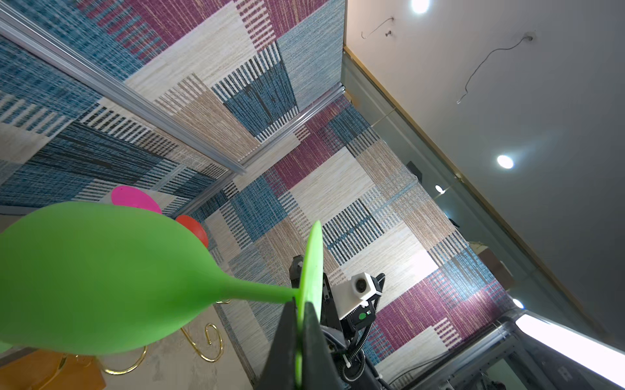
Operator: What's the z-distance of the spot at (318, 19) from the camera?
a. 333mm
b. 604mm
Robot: b
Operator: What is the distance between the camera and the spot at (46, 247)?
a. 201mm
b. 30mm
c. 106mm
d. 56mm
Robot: c
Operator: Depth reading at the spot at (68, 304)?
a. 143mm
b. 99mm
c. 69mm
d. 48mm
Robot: b
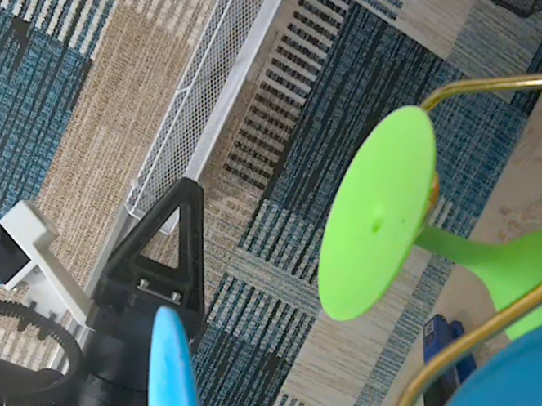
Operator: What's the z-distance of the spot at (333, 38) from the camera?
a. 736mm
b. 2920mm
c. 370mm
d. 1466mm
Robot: a
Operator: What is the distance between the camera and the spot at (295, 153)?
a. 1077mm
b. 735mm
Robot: b
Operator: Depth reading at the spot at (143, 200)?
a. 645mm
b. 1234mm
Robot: a
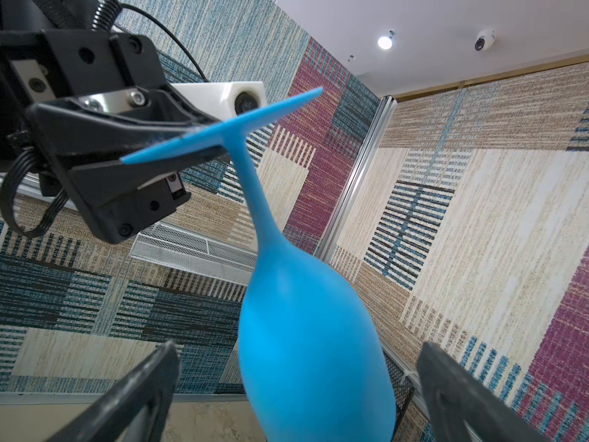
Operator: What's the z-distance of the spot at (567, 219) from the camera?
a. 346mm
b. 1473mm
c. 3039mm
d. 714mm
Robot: a
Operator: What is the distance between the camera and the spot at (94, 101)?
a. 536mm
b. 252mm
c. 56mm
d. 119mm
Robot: d
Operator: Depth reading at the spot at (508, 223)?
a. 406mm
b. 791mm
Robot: a
